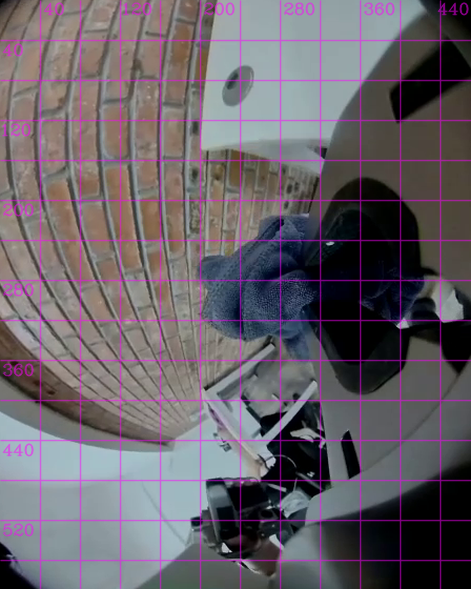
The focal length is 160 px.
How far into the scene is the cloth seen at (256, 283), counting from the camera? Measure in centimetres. 10.0
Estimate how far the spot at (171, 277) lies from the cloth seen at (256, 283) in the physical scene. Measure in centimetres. 37.6
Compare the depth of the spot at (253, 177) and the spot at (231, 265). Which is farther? spot at (253, 177)
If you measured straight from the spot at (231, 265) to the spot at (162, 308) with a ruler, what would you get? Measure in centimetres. 42.0
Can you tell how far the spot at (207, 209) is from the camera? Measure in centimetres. 37.8
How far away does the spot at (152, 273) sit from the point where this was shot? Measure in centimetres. 37.7
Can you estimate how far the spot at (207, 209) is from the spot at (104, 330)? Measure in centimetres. 44.0
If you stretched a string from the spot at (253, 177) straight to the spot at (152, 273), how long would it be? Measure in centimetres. 40.5
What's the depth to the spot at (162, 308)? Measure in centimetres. 45.8
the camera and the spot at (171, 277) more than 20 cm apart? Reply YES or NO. YES
